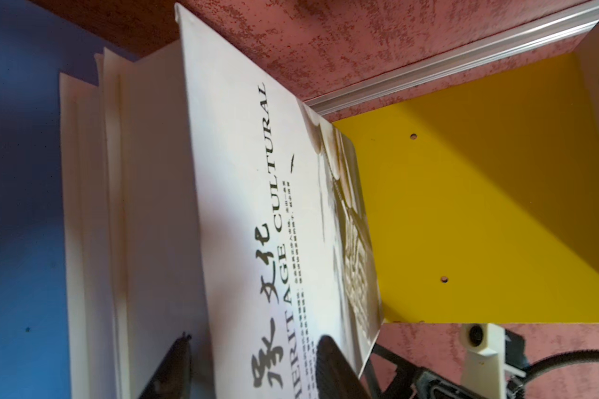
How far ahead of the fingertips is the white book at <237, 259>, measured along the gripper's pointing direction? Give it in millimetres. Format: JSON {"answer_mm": 21}
